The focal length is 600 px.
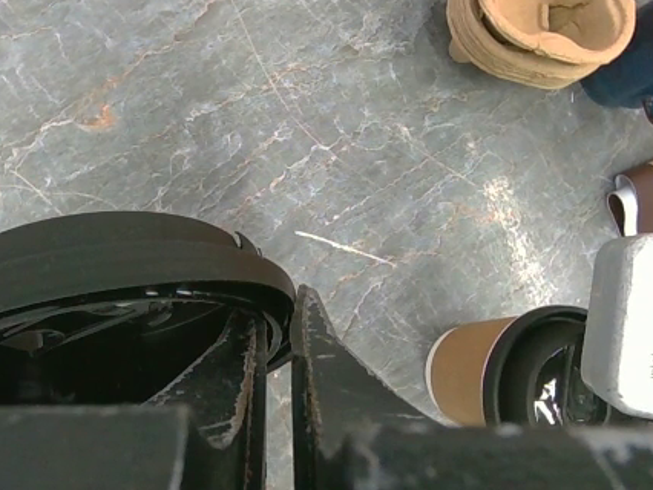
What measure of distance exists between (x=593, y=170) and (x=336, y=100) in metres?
0.20

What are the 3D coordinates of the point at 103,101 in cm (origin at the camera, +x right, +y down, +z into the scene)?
(-13.2, -8.5, 34.5)

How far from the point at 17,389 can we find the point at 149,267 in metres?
0.07

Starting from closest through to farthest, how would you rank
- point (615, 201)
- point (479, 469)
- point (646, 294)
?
point (479, 469) → point (646, 294) → point (615, 201)

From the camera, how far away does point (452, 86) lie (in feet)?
1.37

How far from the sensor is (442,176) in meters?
0.41

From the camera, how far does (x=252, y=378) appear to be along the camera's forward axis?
0.09 m

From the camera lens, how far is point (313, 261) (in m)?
0.38

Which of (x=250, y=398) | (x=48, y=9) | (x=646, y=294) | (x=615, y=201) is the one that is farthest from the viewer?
(x=615, y=201)

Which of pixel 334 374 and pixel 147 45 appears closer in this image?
pixel 334 374

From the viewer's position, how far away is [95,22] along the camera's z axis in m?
0.35

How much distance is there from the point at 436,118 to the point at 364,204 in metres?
0.08

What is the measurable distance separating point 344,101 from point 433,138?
0.07 metres

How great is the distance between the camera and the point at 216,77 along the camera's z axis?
367 millimetres

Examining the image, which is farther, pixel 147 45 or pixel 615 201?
pixel 615 201

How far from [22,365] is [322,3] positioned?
0.32 meters

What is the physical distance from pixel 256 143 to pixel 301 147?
29 millimetres

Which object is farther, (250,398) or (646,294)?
(646,294)

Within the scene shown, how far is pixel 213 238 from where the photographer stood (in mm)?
118

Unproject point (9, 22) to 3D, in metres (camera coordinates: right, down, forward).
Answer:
(-0.184, -0.130, 0.333)

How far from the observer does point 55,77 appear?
0.34 metres

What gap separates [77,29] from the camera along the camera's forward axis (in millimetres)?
344

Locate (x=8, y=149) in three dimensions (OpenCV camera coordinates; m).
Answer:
(-0.180, -0.054, 0.327)
